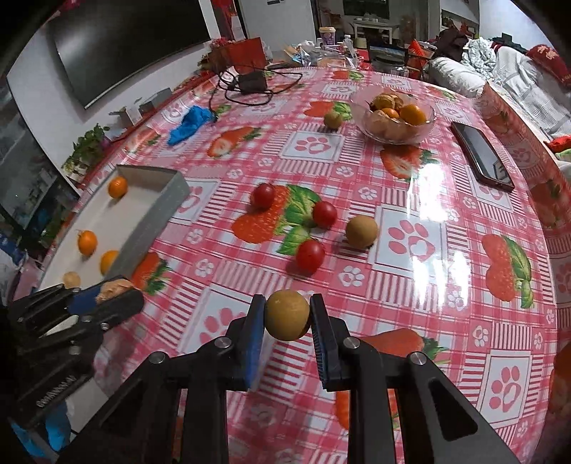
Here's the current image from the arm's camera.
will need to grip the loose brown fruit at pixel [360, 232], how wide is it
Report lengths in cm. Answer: 2.6 centimeters
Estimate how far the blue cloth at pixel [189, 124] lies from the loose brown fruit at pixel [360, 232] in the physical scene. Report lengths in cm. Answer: 39.1 centimeters
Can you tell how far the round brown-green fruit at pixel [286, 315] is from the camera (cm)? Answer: 9.9 centimeters
